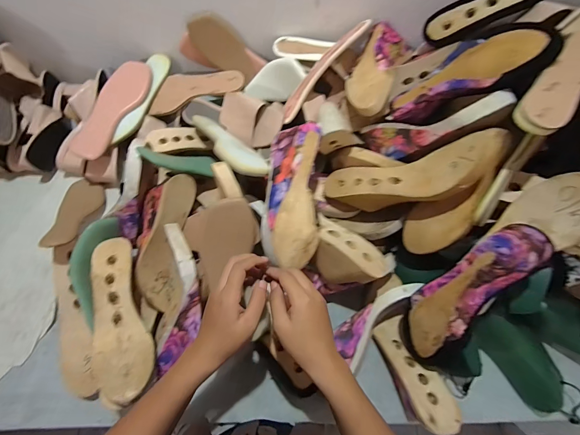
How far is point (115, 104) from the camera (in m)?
0.60
